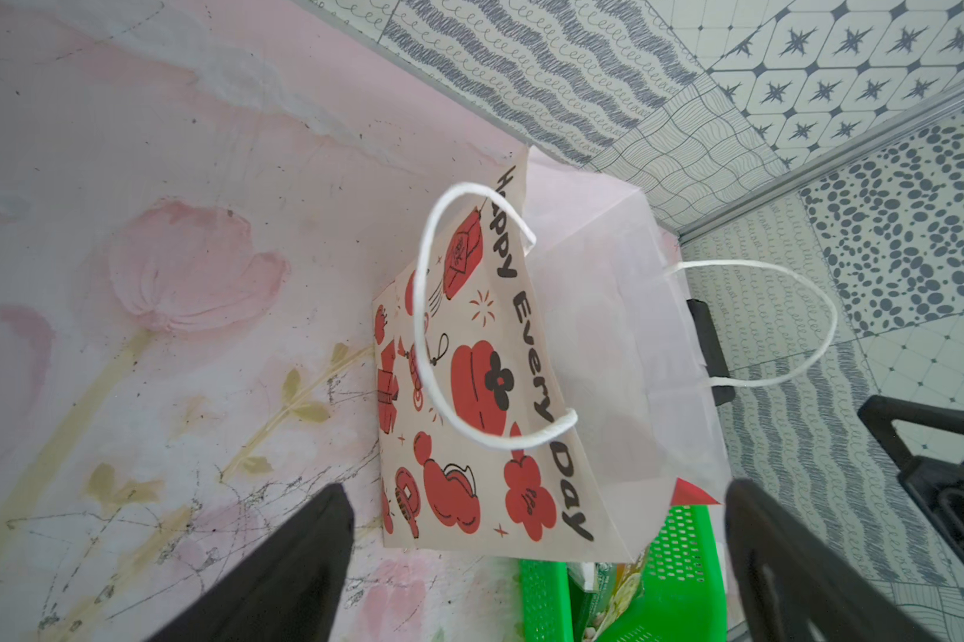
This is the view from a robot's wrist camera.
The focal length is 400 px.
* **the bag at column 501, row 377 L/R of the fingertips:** left
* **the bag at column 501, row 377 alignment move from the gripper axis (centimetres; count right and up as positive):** (-2.1, -6.1)
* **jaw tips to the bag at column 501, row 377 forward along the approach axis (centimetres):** 11.6
